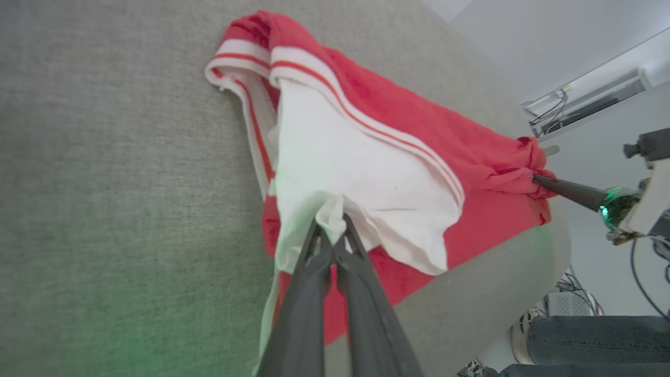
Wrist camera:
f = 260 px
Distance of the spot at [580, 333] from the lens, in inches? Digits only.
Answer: 24.0
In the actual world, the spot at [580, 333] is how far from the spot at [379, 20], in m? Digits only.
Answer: 0.876
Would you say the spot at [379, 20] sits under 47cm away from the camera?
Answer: yes
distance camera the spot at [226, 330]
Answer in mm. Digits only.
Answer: 106
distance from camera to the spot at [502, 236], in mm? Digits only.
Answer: 272
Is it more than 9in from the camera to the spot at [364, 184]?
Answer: no
